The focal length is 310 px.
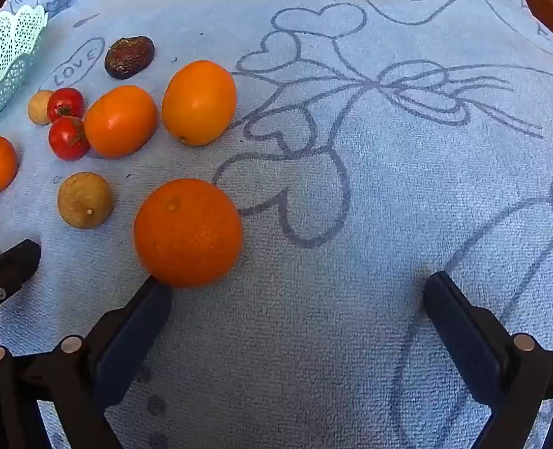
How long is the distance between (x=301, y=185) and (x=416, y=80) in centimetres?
11.0

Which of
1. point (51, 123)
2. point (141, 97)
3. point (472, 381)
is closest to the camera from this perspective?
point (472, 381)

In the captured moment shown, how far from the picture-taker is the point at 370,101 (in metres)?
0.158

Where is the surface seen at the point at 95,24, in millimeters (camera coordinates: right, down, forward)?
(-208, -213, 252)

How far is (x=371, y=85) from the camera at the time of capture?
165 mm

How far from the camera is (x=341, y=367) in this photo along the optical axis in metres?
0.099

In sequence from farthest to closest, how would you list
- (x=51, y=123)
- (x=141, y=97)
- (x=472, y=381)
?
(x=51, y=123) > (x=141, y=97) > (x=472, y=381)

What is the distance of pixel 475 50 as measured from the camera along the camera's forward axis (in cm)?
18.1

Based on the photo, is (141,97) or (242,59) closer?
(141,97)

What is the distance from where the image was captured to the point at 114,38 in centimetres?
22.7

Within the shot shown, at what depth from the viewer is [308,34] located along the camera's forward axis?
0.194 meters

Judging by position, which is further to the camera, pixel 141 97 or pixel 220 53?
pixel 220 53

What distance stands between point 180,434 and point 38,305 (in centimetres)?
8.9

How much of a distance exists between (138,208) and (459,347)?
14.1 centimetres

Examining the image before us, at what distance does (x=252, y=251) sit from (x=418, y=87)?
5.49 inches

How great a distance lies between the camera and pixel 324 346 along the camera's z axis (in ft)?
0.339

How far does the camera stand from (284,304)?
4.40 inches

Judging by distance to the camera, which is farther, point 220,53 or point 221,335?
point 220,53

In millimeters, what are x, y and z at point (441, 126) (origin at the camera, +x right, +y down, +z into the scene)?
(90, -52, 147)

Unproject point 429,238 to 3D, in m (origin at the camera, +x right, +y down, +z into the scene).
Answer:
(0.062, 0.007, 0.118)

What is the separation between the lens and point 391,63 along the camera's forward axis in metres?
0.176

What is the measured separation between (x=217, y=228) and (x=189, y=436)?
76 mm

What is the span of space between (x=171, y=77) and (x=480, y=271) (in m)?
0.210
